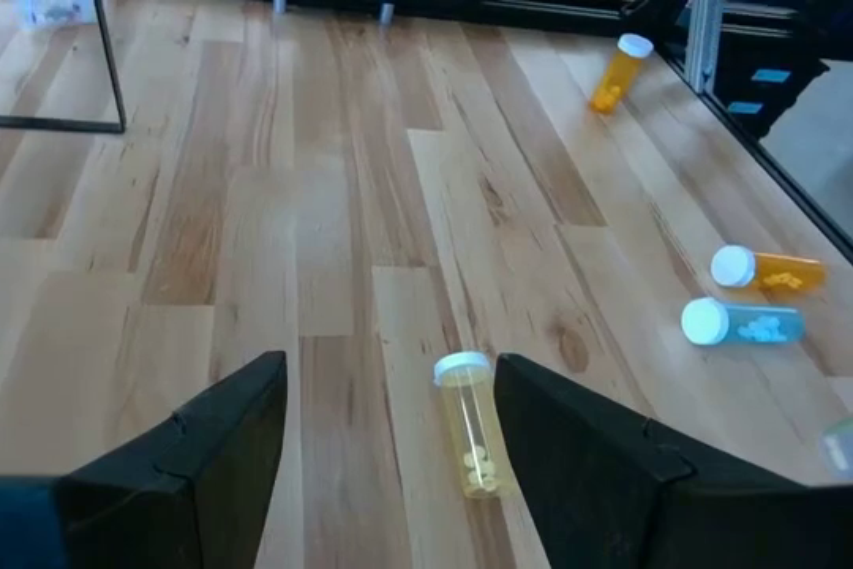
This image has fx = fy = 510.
Prompt: Should a hand pushing the yellow bottle at (632, 45) toward the gripper rest on its left side, camera's view?
(1) yes
(2) no
Response: 2

Prompt: Measured horizontally, which side edge of the photo is a longer distance from the yellow bottle at (632, 45): right or left?
(1) right
(2) left
Response: 2

Prompt: After rotating the image 180 degrees, would the yellow bottle at (632, 45) be shown higher than the white cap at (703, 316)?
(1) yes
(2) no
Response: 2

